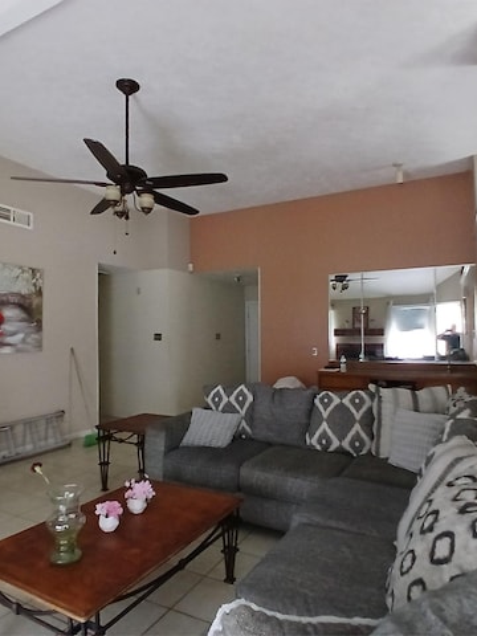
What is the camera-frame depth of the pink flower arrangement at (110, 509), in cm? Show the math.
Edge pixels: (95, 507), (123, 508)
True span parallel to the image plane ≈ 12.4 cm
Span in pixels = √((123 - 95)² + (508 - 507)²) = 28 px
Focal length ≈ 410 px
Depth = focal length × true span / span in pixels = 410 × 12.4 / 28 = 181.6 cm
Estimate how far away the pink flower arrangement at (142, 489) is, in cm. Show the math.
Edge pixels: (125, 493), (155, 493)
True span parallel to the image plane ≈ 15.1 cm
Span in pixels = 155 - 125 = 30 px
Depth = focal length × true span / span in pixels = 410 × 15.1 / 30 = 206.4 cm
